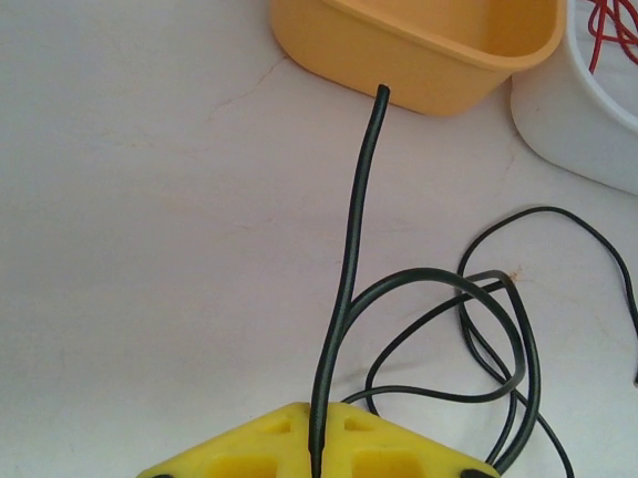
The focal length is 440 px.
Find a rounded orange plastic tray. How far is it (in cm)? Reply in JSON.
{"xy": [421, 55], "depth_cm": 21.3}
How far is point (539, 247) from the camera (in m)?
0.27
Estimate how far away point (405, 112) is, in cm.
26.8
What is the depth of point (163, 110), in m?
0.23
